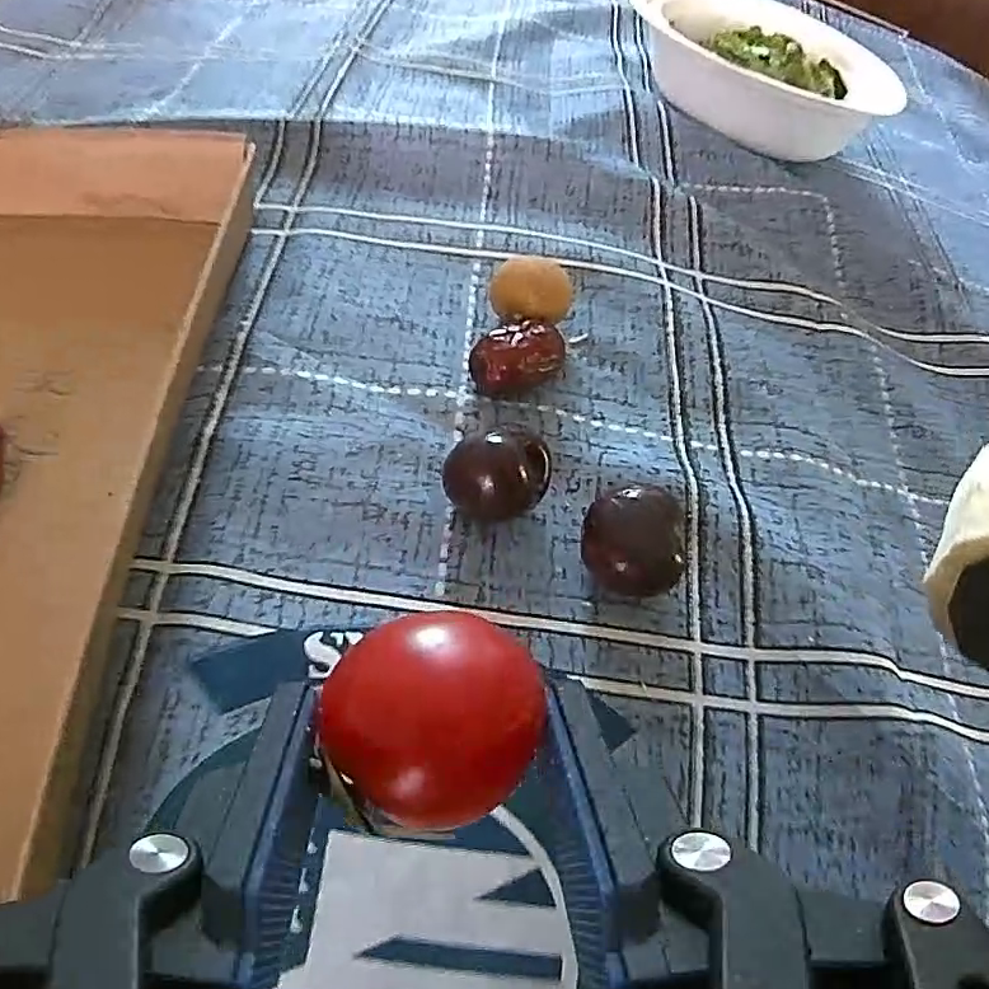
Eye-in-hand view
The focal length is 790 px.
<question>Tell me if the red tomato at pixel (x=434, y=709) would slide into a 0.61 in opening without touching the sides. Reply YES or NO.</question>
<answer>NO</answer>
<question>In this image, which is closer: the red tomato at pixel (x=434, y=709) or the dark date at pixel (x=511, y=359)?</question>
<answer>the red tomato</answer>
